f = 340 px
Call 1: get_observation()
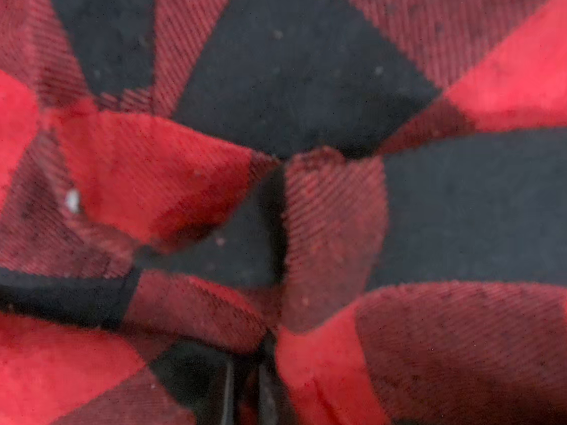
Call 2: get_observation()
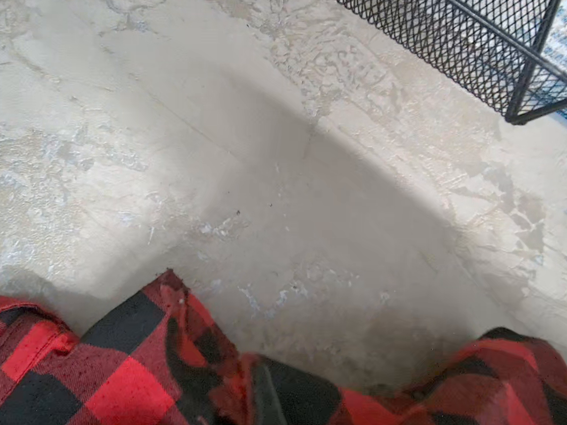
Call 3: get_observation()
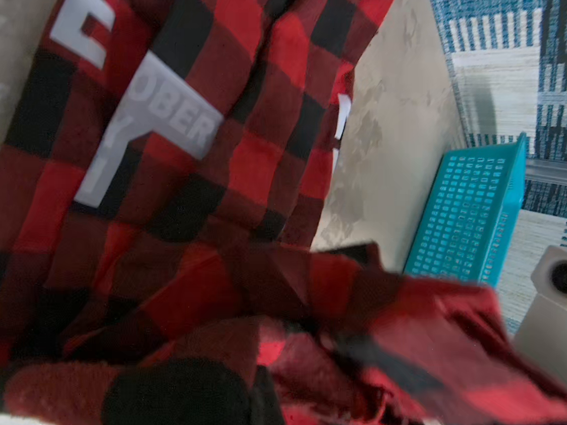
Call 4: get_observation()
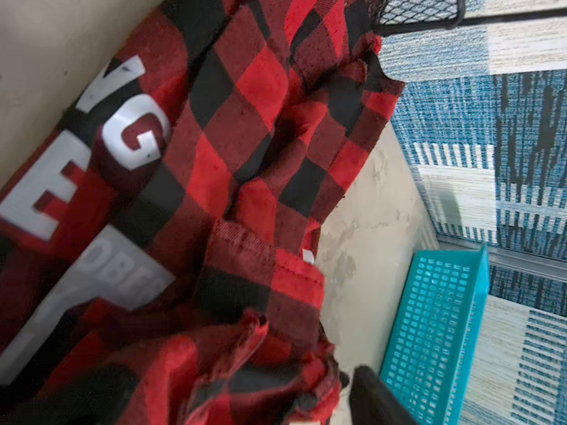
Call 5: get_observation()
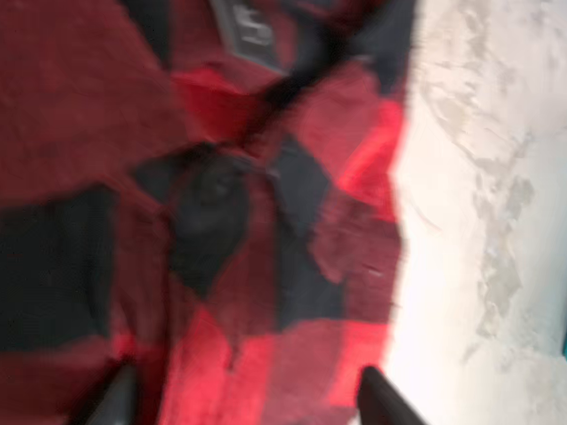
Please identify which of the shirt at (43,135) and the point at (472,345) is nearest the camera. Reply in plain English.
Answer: In the depth comparison of the shirt at (43,135) and the point at (472,345), the closer one is the shirt at (43,135).
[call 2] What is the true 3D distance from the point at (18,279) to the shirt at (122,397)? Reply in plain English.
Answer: The vector from the point at (18,279) to the shirt at (122,397) has a length of 99mm.
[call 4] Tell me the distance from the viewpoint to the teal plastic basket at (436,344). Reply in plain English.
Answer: The teal plastic basket at (436,344) sits 573mm from the camera.
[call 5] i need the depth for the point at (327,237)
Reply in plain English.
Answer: Along the camera's viewing axis, the point at (327,237) is 119mm out.
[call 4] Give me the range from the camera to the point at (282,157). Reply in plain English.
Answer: The depth of the point at (282,157) is 240mm.
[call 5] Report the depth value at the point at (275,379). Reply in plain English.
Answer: The estimated depth of the point at (275,379) from the camera is 110mm.
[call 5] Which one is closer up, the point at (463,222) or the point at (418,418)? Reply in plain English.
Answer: Depth-wise, of the point at (463,222) and the point at (418,418), the nearer is the point at (418,418).
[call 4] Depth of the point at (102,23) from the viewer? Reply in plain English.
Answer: The distance between the lens and the point at (102,23) is 145mm.
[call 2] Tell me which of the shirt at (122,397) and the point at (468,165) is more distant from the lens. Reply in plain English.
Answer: Comparing how far the shirt at (122,397) and the point at (468,165) are from the camera, the farther is the point at (468,165).
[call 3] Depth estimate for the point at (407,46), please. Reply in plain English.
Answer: The point at (407,46) lies at roughly 414mm from the camera.
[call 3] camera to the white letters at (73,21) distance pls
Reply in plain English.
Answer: The white letters at (73,21) have a depth from the camera of 127mm.
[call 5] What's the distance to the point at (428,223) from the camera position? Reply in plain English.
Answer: The photo places the point at (428,223) at a depth of 248mm.
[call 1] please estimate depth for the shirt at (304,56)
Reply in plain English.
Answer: The estimated depth of the shirt at (304,56) from the camera is 70mm.
